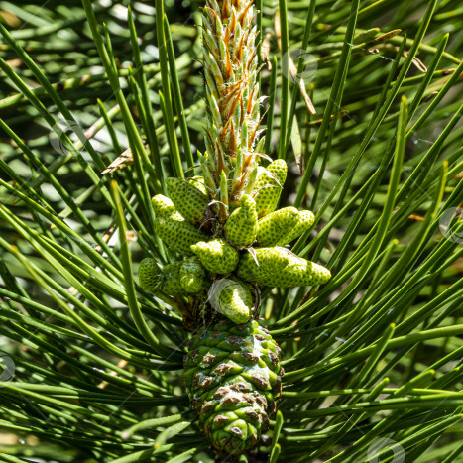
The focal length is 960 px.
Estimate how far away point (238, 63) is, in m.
0.306
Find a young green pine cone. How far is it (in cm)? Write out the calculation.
Position in the image: (233, 383)
Edges: (233, 323), (234, 453)
Span in the image = √((234 - 233)² + (453 - 323)²) = 130 px
Actual span ≈ 4.2 cm
Depth = focal length · actual span / span in the image = 960 · 4.2 / 130 = 31.0 cm
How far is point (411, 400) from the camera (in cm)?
26.4
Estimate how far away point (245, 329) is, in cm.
31.9
